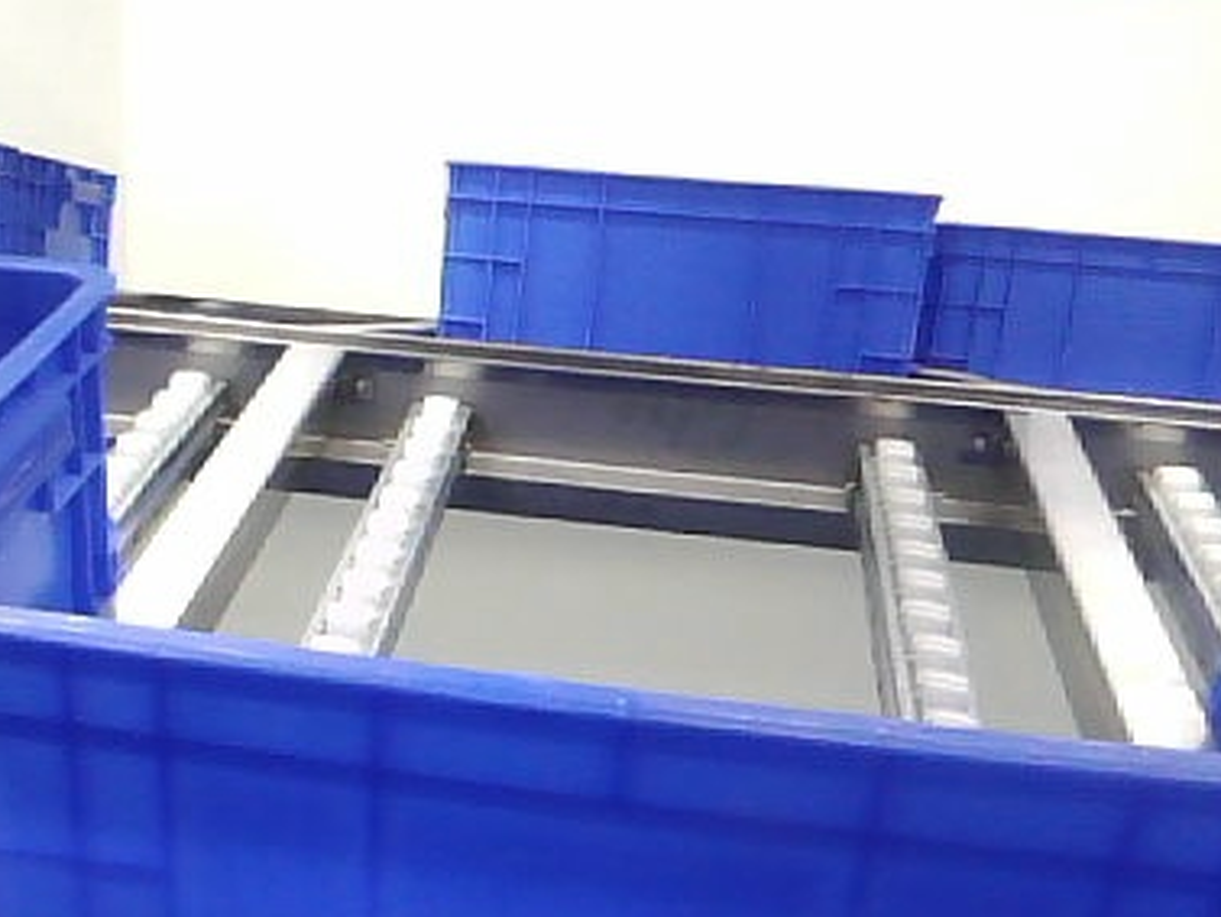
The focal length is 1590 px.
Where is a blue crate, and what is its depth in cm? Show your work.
Location: (587, 260)
Endpoints: (444, 251), (922, 285)
Apparent size = sqrt((922 - 444)^2 + (285 - 251)^2) = 479 px
Physical size: about 42.6 cm
Depth = focal length * physical size / apparent size = 1590 * 42.6 / 479 = 141.4 cm
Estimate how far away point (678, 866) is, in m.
0.457
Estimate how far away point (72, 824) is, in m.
0.494
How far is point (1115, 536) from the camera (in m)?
0.888
